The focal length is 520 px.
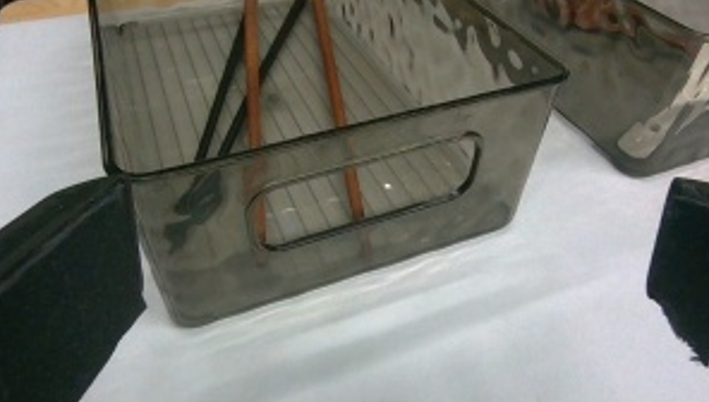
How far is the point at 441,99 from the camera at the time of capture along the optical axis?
0.266 m

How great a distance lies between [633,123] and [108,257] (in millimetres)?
244

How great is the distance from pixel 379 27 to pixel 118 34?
0.177m

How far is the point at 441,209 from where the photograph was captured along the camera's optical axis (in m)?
0.202

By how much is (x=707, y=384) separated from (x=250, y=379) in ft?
0.521

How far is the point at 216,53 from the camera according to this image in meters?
0.327

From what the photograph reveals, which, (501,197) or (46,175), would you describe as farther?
(46,175)

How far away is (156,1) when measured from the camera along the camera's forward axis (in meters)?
0.354

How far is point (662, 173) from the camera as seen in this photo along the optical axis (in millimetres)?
262

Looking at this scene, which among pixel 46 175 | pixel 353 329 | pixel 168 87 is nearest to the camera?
pixel 353 329

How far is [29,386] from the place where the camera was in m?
0.062

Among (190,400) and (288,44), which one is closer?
(190,400)

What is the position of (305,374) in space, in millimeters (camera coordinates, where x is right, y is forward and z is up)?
(-17, 183, -60)

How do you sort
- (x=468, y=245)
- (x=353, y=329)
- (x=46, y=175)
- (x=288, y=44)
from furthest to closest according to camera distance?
(x=288, y=44)
(x=46, y=175)
(x=468, y=245)
(x=353, y=329)

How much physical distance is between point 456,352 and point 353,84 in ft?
0.565

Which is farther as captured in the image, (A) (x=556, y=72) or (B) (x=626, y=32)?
(B) (x=626, y=32)

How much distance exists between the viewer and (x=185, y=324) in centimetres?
19.0

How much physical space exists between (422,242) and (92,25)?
156 millimetres

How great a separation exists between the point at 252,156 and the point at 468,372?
0.350 ft

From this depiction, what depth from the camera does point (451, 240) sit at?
221mm

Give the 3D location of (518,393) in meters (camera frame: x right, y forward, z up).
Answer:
(0.056, 0.181, -0.065)

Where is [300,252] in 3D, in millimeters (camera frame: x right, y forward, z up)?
(-19, 186, -18)

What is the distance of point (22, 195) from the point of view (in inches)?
9.48
